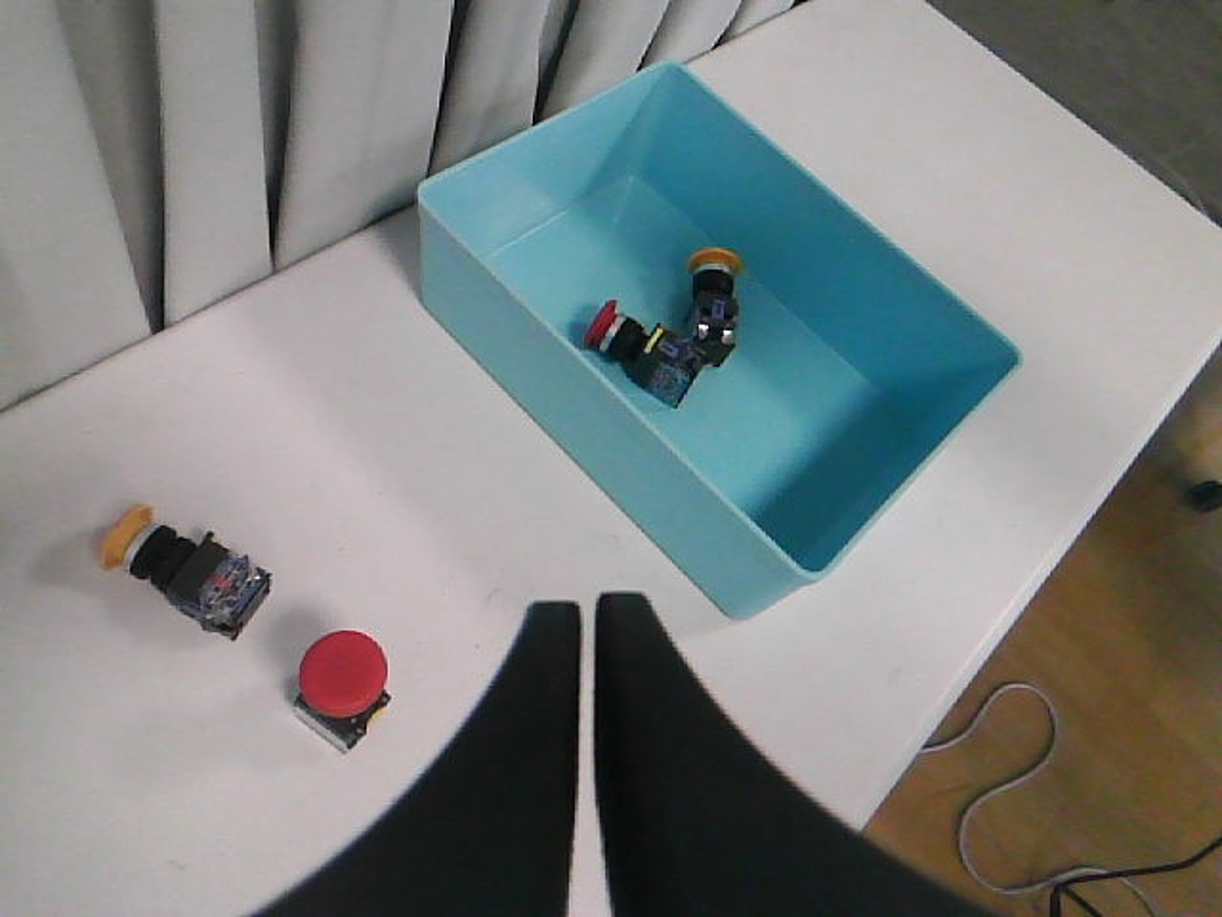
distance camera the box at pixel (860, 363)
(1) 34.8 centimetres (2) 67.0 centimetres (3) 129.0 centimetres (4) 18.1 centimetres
2
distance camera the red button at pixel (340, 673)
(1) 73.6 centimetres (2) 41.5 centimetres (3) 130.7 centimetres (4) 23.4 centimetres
2
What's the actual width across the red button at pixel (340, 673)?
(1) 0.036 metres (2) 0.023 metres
1
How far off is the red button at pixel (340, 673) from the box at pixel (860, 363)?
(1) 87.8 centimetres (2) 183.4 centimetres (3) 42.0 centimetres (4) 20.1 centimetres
3
